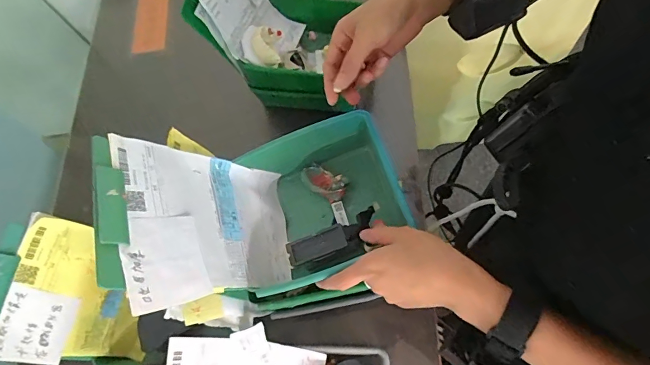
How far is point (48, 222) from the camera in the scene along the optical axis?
1.527ft

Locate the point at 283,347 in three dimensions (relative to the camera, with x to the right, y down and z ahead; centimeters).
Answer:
(-5.0, 19.9, 49.0)

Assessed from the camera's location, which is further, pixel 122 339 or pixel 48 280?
pixel 122 339

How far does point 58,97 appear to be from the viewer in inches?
57.73

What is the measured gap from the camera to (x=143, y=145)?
1.274 ft

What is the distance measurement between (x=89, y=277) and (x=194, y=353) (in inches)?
7.62

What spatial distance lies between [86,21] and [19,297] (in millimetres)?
792

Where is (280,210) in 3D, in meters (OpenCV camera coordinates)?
(-0.056, 0.035, 0.513)

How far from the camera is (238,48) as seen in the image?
0.584 m

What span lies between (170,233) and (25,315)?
230 mm

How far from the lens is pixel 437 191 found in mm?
590

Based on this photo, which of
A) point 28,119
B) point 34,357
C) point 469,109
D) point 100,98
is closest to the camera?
point 34,357

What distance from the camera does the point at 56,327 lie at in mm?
470

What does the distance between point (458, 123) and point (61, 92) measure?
136.8cm

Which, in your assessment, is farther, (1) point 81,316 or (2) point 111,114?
(2) point 111,114

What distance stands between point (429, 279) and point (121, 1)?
79.4cm

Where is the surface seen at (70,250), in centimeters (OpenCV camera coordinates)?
(-30.2, 8.1, 48.5)

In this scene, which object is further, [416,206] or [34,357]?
[416,206]

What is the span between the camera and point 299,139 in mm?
474

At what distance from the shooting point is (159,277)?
0.335m

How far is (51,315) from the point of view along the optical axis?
467mm

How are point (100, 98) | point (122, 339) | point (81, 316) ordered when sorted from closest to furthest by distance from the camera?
point (81, 316) < point (122, 339) < point (100, 98)

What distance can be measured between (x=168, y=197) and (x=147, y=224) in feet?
0.126
